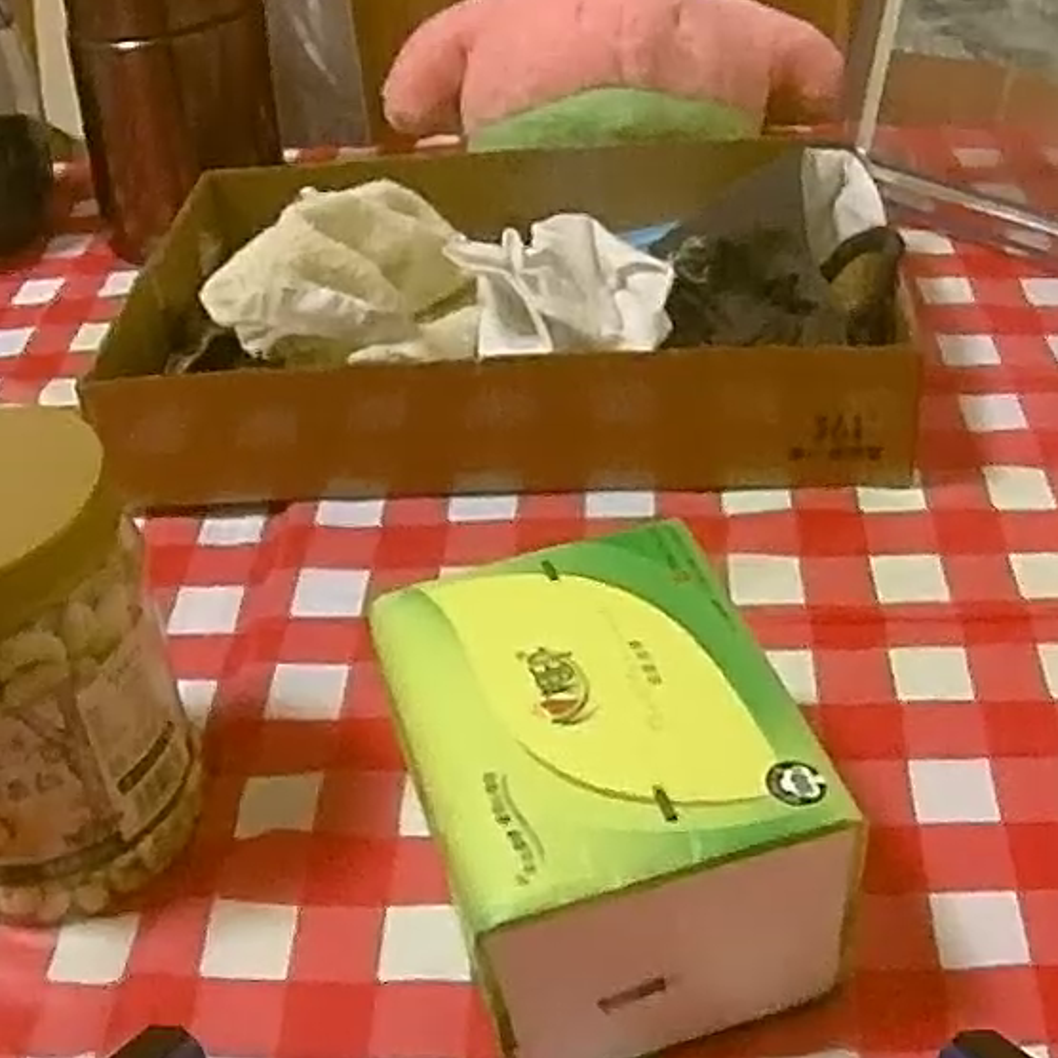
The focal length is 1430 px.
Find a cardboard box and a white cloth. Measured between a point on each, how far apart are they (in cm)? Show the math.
Cardboard box: at (674, 411), depth ~ 53.9 cm
White cloth: at (558, 292), depth ~ 54.8 cm
Gap in the image plane ~ 6.8 cm
Depth gap = 54.8 - 53.9 = 0.9 cm
Total distance = sqrt(gap in the image plane**2 + depth gap**2) = sqrt(6.8**2 + 0.9**2) = 6.9 cm
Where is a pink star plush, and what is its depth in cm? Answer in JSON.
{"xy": [600, 42], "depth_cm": 65.6}
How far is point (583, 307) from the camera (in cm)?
55.0
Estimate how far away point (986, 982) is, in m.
0.393
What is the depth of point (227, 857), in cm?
44.5
